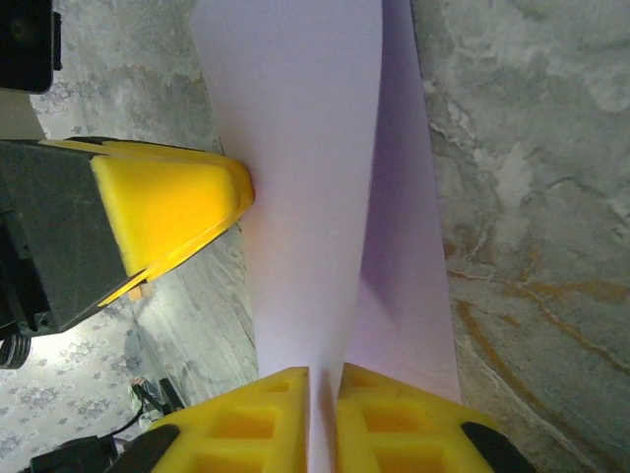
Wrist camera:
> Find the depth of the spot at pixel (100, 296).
0.115 metres
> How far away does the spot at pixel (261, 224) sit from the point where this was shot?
0.142 metres
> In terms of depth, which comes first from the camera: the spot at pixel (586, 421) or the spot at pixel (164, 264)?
the spot at pixel (586, 421)
